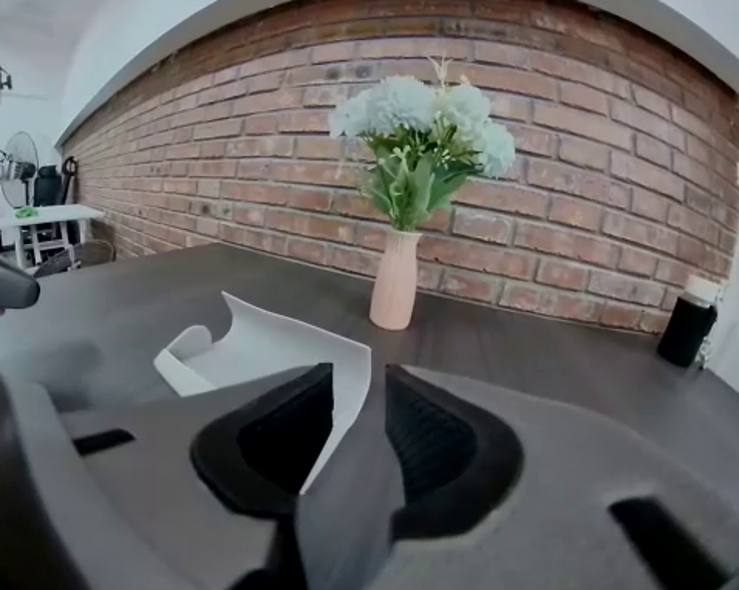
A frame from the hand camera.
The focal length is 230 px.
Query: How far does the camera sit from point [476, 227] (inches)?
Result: about 16.0in
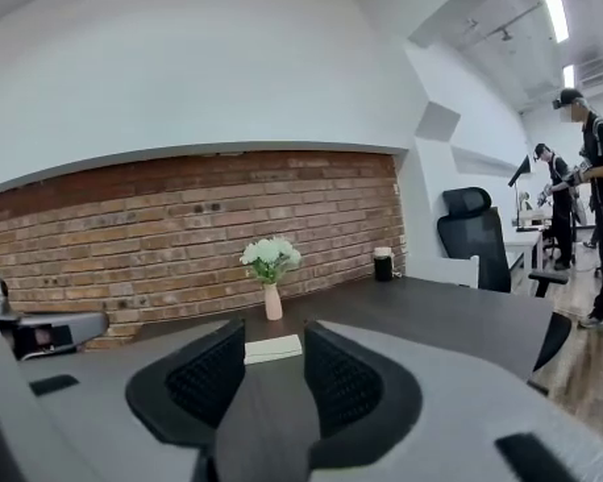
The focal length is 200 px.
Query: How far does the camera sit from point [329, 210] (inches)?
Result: about 38.7in
